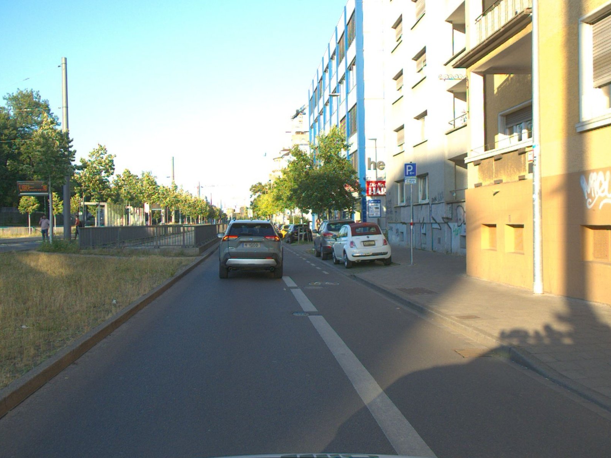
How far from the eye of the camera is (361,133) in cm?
4424

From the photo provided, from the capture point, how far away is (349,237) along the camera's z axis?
849 inches

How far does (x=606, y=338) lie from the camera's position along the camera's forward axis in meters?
7.43

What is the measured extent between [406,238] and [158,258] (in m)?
13.9

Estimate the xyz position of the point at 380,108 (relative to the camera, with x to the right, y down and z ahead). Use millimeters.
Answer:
(5422, -8252, 44342)

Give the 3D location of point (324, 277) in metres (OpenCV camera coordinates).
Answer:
(0.55, 1.36, 18.16)

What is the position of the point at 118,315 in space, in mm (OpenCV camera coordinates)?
(-2957, 1294, 9705)

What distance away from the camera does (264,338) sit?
27.3ft

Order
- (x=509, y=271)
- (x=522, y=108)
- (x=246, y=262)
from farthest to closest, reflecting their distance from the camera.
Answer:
(x=522, y=108) → (x=246, y=262) → (x=509, y=271)

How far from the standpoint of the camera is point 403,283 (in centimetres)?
1461

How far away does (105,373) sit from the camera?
6422 mm

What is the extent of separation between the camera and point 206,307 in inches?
454

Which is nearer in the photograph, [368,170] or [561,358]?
[561,358]

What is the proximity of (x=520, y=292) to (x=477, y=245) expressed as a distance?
3.82 metres

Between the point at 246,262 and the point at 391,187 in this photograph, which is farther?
the point at 391,187

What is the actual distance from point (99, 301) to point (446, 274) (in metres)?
8.98

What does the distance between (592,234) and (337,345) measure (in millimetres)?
5531

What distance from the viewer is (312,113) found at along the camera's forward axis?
74829mm

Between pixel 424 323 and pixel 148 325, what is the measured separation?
14.0ft

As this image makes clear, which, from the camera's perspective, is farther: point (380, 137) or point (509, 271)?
point (380, 137)

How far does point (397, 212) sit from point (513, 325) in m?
25.9

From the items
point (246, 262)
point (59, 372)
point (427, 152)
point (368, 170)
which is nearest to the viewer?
point (59, 372)

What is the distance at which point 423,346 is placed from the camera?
25.6ft
